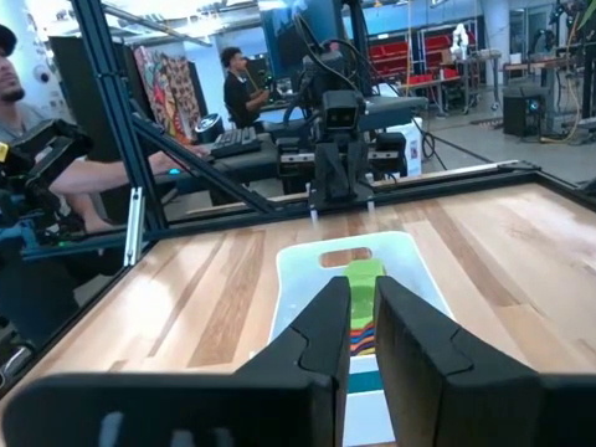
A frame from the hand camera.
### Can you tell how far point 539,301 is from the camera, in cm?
Estimated at 38.5 centimetres.

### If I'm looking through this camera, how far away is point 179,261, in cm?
About 68.8 centimetres.

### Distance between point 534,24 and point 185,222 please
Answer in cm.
It comes to 487.9 centimetres.

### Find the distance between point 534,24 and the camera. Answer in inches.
About 165.1 inches.

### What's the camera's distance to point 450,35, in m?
It's about 4.473 metres away.

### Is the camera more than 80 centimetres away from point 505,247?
no

